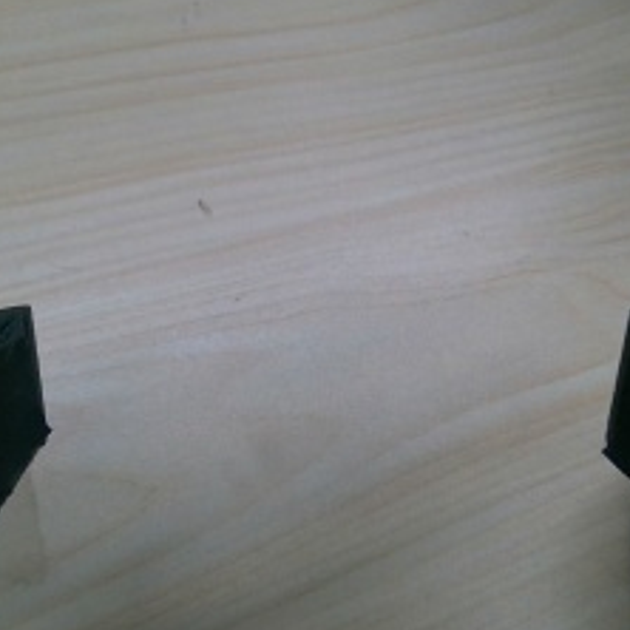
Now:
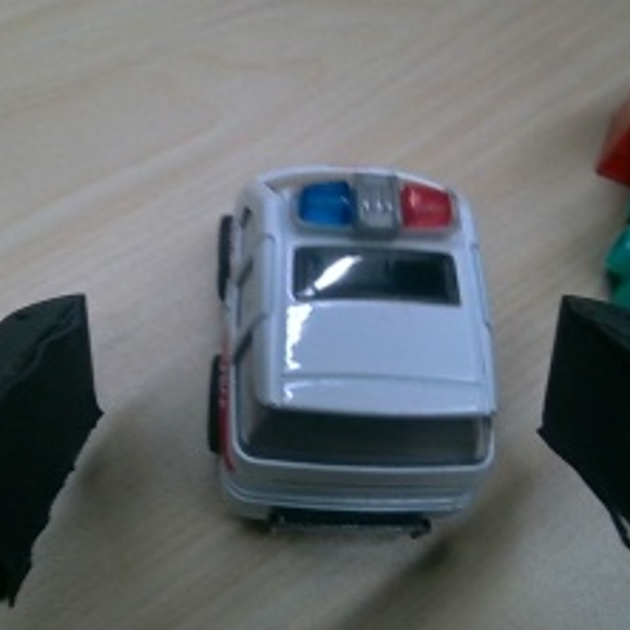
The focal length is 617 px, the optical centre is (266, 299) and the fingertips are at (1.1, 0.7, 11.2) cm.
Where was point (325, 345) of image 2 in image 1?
out of view
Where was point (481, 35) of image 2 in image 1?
out of view
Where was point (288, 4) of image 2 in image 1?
out of view
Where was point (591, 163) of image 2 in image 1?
out of view
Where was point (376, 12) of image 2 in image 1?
out of view
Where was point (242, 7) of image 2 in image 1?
[626, 231]
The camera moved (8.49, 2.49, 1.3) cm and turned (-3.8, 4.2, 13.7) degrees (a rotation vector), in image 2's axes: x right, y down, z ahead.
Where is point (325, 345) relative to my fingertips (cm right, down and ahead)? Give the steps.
Same point in image 1: out of view, so can't triangulate
Depth by eye ≈ 8.4 cm
Right of the camera = (x - centre x) × depth / focal length = (325 - 266) × 8.4 / 617 = 0.8 cm
Down from the camera = (y - centre y) × depth / focal length = (345 - 299) × 8.4 / 617 = 0.6 cm
Offset = (right, down, depth) - fingertips = (0.8, 0.6, 8.4) - (1.1, 0.7, 11.2) = (-0.3, -0.1, -2.8) cm
Between the fingers? maybe
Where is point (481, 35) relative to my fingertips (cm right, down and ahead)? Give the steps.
Same point in image 1: out of view, so can't triangulate
Depth by eye ≈ 15.8 cm
Right of the camera = (x - centre x) × depth / focal length = (481 - 266) × 15.8 / 617 = 5.5 cm
Down from the camera = (y - centre y) × depth / focal length = (35 - 299) × 15.8 / 617 = -6.8 cm
Offset = (right, down, depth) - fingertips = (5.5, -6.8, 15.8) - (1.1, 0.7, 11.2) = (4.4, -7.5, 4.6) cm
Between the fingers? no
